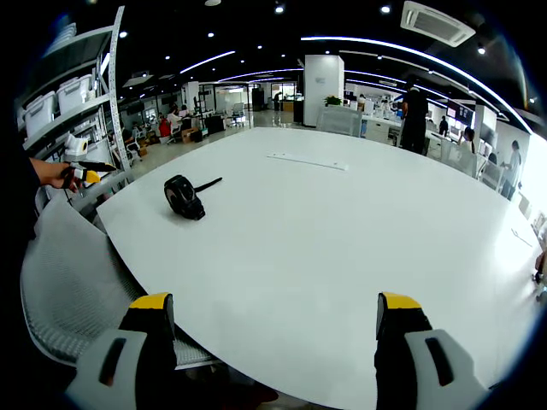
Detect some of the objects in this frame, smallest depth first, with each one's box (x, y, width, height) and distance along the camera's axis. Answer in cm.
- black tape measure: [164, 175, 58, 45], 32.8 cm
- white ruler: [267, 153, 82, 18], 57.4 cm
- gray mesh chair: [317, 106, 45, 32], 145.9 cm
- green potted plant: [324, 96, 18, 10], 297.9 cm
- gray mesh chair: [232, 102, 12, 24], 514.6 cm

